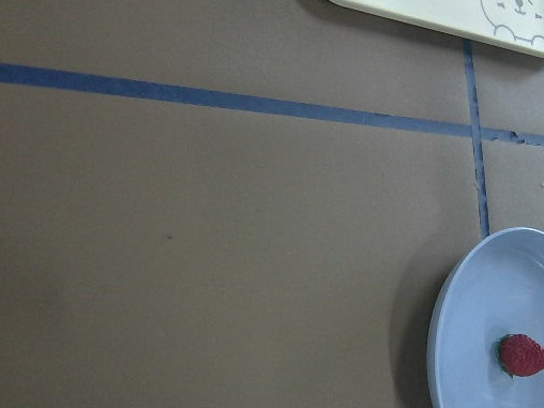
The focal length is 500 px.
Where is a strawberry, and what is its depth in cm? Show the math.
Location: (522, 357)
Opposite edges: (505, 371), (535, 342)
Apparent size = sqrt((535 - 505)^2 + (371 - 342)^2) = 42 px
True size: about 3.2 cm
Depth = focal length * true size / apparent size = 500 * 3.2 / 42 = 38.1 cm
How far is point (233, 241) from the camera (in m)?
0.293
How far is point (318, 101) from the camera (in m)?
0.332
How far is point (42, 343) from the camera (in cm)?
24.0
